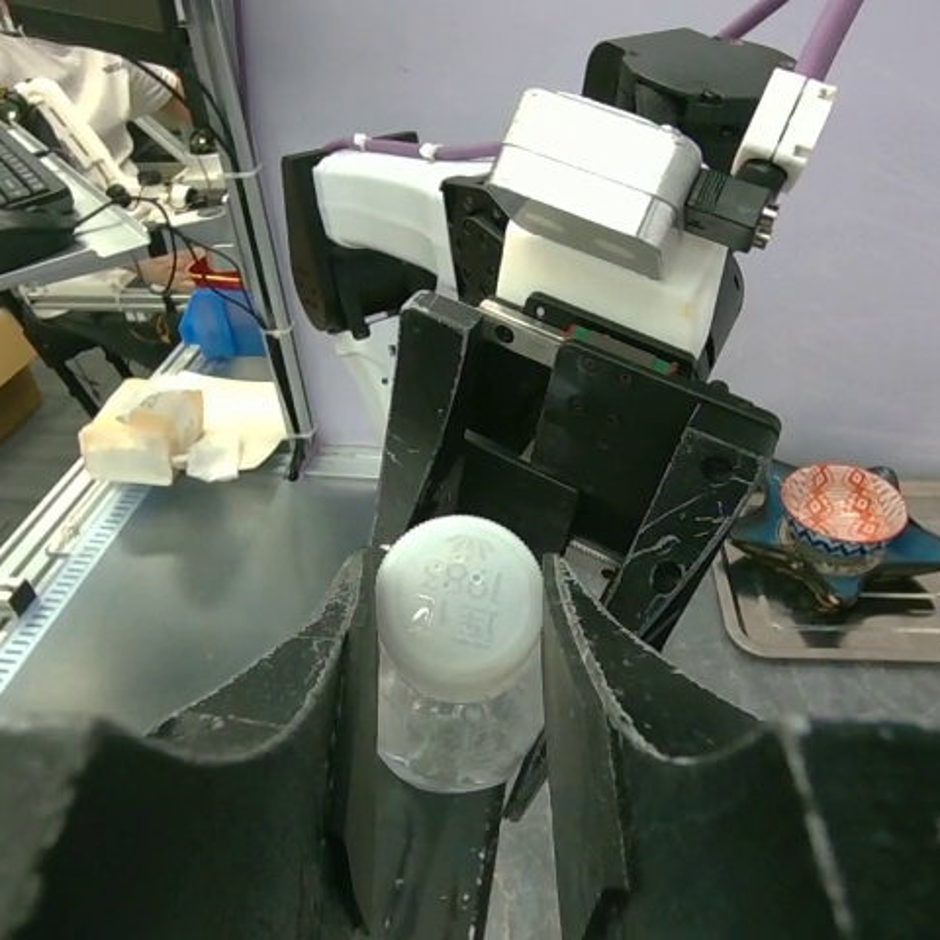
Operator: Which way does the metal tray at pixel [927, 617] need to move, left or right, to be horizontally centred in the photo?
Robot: Left.
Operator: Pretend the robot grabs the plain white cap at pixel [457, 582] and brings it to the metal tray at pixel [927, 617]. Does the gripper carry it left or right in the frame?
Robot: Right.
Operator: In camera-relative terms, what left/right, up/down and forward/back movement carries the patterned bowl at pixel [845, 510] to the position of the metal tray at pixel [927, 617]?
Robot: 2.3 inches right, 3.9 inches down, 1.6 inches back.
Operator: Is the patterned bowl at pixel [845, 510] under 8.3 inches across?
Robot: Yes.
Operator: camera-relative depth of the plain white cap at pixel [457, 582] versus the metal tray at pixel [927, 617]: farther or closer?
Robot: Closer.
